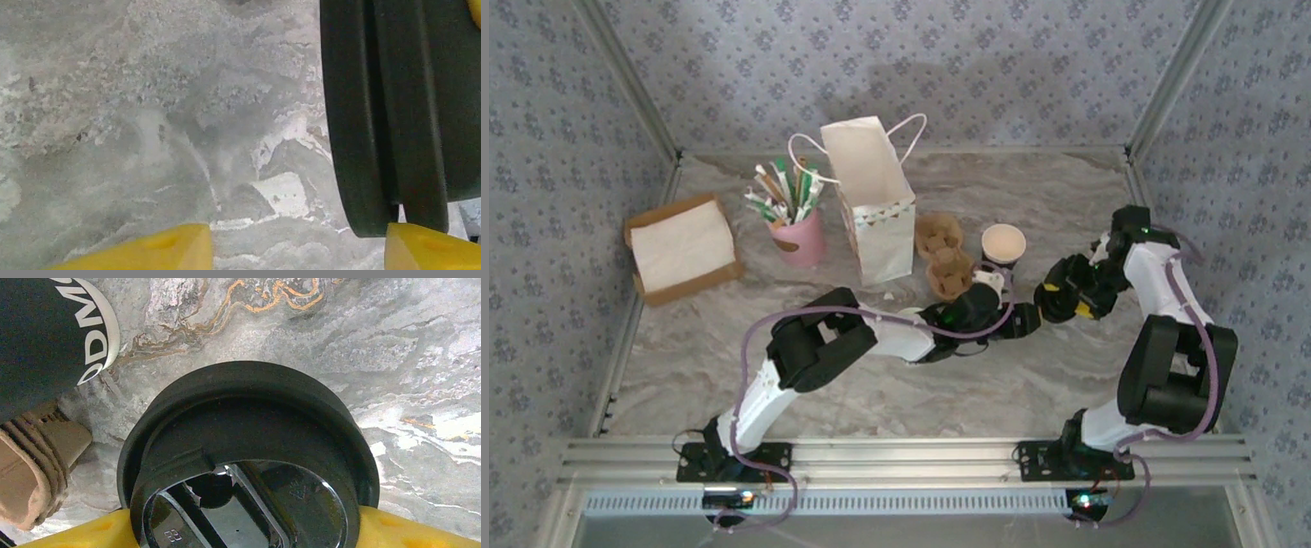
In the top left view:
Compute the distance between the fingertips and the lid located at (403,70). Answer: 1.8 inches
